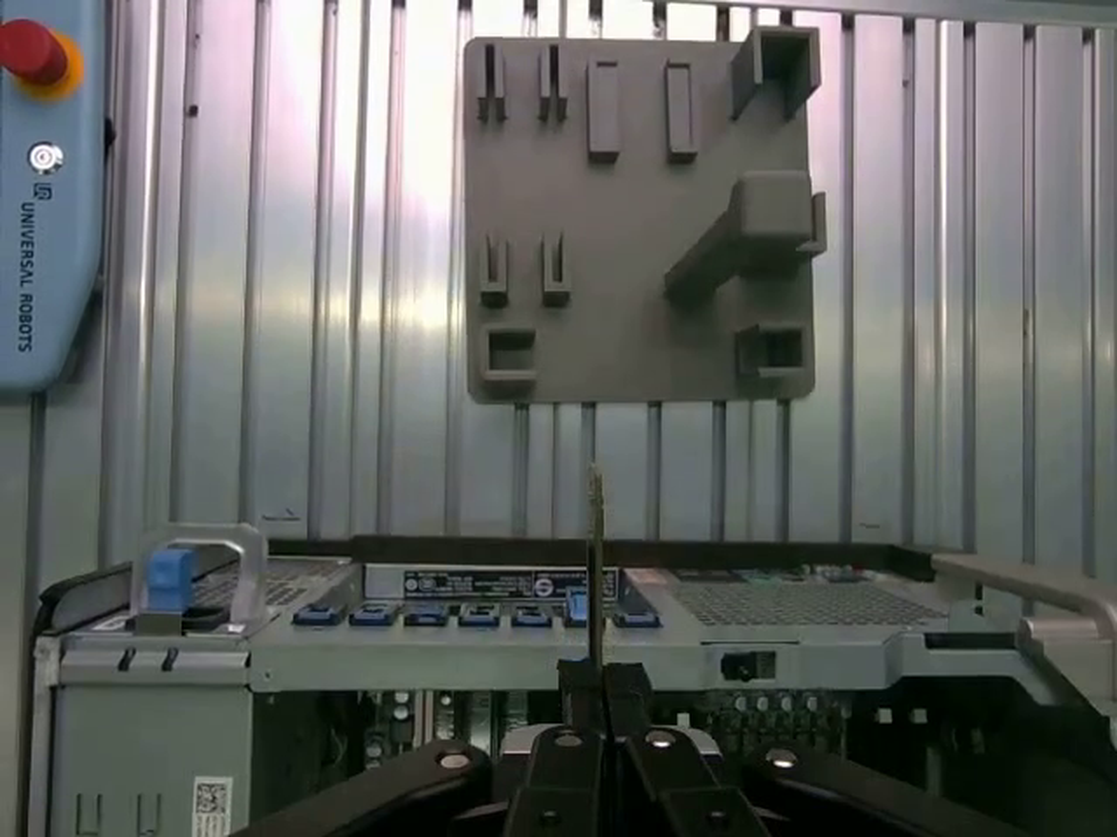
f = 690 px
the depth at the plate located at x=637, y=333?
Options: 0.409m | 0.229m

0.409m

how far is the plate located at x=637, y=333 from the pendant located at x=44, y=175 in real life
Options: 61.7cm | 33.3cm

33.3cm

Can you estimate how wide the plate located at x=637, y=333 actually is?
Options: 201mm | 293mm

201mm

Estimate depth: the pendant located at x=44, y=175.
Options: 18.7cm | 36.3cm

36.3cm

